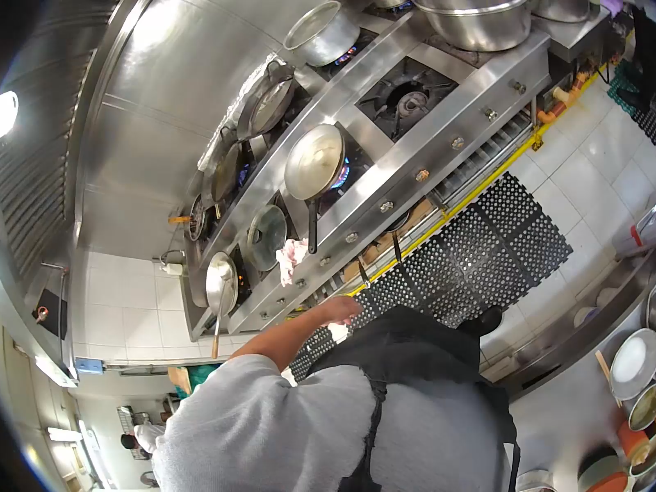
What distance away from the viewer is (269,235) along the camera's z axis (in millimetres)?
1108

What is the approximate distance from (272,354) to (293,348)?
0.06m

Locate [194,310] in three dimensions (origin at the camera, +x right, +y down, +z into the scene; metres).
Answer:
(-1.067, 0.505, 1.753)

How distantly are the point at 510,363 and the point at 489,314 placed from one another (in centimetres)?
33.7

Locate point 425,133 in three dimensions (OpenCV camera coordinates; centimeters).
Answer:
(29.6, -35.1, 68.5)

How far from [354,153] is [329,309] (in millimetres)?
558

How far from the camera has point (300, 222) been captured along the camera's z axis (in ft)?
3.53

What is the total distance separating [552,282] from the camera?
887mm

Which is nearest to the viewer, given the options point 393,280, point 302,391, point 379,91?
point 302,391

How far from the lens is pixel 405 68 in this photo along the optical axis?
0.74 meters

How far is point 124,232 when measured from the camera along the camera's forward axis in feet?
5.05

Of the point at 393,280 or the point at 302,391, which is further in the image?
the point at 393,280

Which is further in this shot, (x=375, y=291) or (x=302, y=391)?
(x=375, y=291)

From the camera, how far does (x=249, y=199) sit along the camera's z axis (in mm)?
1295

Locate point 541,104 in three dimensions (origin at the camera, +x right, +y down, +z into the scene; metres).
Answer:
(1.081, -0.739, 0.788)

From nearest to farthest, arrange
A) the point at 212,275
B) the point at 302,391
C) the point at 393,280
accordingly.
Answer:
the point at 302,391 < the point at 212,275 < the point at 393,280

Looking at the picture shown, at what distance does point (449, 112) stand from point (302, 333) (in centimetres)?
77.8

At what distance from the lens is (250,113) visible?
3.543ft

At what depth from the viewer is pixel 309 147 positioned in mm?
905

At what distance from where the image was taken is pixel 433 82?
674mm

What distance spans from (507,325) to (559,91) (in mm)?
1359

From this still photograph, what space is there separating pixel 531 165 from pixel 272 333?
1472 mm

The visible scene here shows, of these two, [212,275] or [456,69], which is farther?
[212,275]
